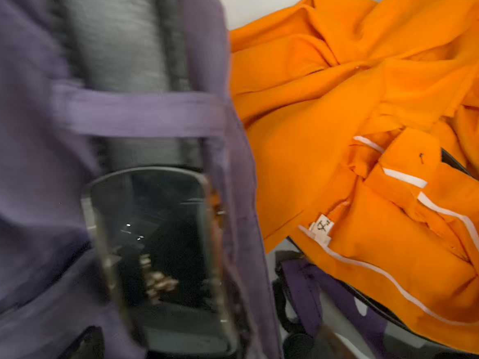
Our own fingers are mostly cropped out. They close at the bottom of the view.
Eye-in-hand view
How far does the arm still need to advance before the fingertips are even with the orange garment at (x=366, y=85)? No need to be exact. 22 cm
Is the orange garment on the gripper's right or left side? right
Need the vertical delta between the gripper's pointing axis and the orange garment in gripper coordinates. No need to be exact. up by 5 cm
